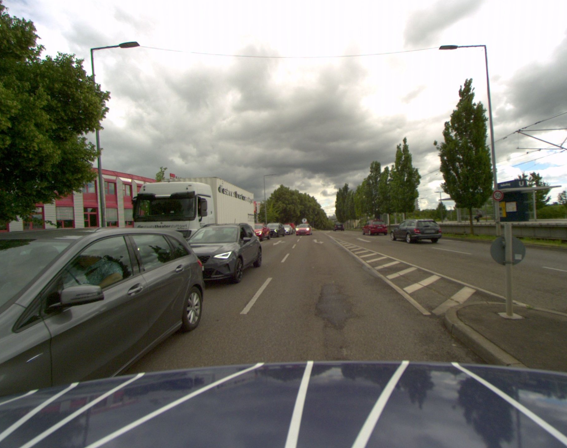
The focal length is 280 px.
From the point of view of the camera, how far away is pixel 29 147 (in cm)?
927

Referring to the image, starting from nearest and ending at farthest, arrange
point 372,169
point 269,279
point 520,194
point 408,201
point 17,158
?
point 269,279 → point 17,158 → point 520,194 → point 408,201 → point 372,169

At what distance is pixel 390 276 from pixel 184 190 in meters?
8.02

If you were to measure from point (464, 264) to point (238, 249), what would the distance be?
7.39 m

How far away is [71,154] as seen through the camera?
13.1 m

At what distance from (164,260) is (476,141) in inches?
779

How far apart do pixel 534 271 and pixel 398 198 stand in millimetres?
21912

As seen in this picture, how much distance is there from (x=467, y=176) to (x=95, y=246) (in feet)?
63.5

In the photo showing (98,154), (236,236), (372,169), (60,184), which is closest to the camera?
(236,236)

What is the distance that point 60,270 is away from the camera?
8.28 ft

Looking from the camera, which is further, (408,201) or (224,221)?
(408,201)

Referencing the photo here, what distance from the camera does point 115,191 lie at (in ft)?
117

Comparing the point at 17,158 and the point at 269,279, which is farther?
the point at 17,158

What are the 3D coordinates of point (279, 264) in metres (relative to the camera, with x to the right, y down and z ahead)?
(-0.08, 1.57, 10.97)

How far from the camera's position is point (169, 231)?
35.4 feet

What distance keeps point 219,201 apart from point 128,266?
33.9 ft

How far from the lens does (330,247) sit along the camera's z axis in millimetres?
17323

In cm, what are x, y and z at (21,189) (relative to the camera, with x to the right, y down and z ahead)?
(-956, -129, 1143)

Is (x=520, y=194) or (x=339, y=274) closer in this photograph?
(x=339, y=274)

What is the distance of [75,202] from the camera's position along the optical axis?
95.0 ft

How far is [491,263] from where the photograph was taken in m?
3.56

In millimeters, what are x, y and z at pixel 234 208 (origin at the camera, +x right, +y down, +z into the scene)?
(-2552, -868, 15572)

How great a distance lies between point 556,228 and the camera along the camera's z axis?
54.8 feet
